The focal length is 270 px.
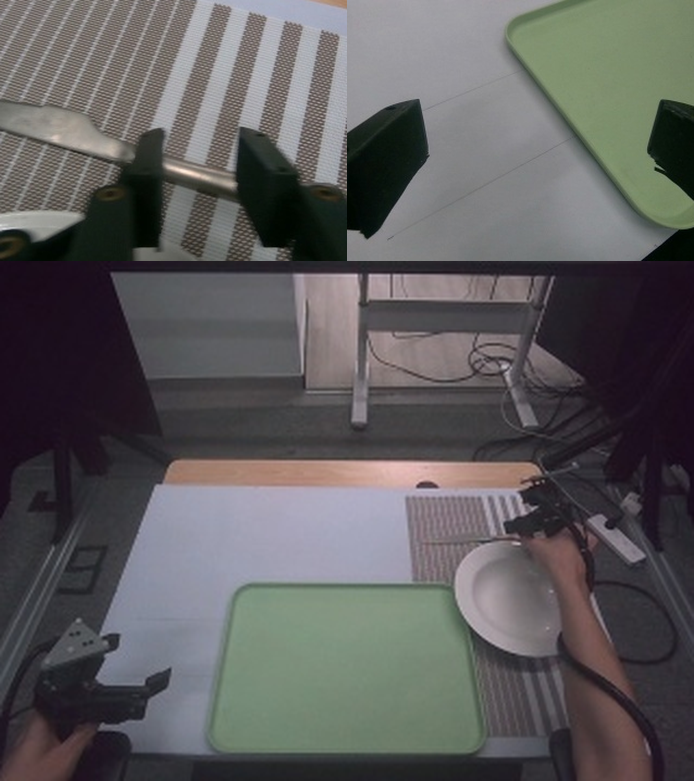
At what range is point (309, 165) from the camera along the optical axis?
0.464 ft

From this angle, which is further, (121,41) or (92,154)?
(121,41)

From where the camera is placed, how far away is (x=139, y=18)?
6.75 inches

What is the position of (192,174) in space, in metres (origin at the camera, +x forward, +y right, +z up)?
(0.137, 0.010, -0.022)

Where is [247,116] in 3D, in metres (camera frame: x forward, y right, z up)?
(0.150, 0.041, 0.008)

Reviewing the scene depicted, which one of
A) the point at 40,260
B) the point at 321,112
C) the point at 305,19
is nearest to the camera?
the point at 40,260

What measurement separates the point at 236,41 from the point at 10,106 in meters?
0.14

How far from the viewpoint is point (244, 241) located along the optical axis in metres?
0.13

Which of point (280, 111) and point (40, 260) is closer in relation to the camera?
point (40, 260)

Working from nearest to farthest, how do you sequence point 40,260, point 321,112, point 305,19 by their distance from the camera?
point 40,260 → point 321,112 → point 305,19

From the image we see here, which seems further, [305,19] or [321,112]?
[305,19]

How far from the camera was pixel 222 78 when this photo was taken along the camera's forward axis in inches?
6.19

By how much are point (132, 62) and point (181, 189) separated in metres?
0.08

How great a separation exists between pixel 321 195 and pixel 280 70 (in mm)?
108

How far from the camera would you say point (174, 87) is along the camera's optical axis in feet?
0.51

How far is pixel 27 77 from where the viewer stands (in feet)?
0.52

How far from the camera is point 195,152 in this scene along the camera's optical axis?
0.471 feet

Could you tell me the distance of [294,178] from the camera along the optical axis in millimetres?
72

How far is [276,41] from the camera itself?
166mm

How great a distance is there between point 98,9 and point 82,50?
0.03m

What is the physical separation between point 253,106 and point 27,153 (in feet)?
0.41

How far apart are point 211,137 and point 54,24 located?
0.12 meters

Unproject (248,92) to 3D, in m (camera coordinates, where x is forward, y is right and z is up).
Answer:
(0.155, 0.043, 0.022)
